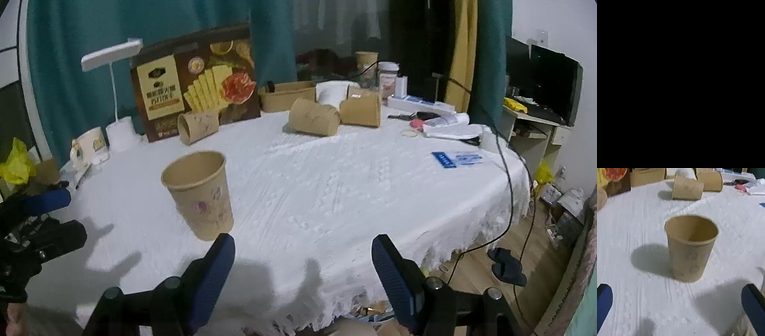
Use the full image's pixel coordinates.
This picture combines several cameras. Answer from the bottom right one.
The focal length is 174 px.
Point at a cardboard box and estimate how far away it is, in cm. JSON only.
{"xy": [648, 174], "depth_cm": 60.0}
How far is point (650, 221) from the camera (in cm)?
41.0
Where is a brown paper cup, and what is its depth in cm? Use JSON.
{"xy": [691, 247], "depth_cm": 21.1}
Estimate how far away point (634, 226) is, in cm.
39.2
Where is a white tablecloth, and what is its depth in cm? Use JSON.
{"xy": [622, 265], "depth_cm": 28.9}
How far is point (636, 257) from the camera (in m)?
0.307
